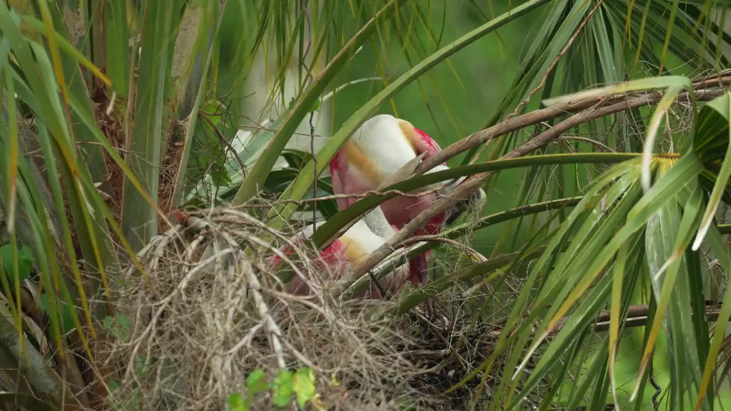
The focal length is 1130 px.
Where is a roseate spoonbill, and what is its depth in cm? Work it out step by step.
Pixel: (382, 164)
Opposite edges: (357, 130), (436, 233)
Span in pixels = sqrt((436 - 357)^2 + (233 - 130)^2) = 130 px
True span: about 29.0 cm
Distance from the camera = focal length * true span / span in pixels = 1130 * 29.0 / 130 = 252.1 cm
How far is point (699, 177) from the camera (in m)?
1.586
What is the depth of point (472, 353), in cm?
212.3
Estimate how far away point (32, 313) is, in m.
1.987
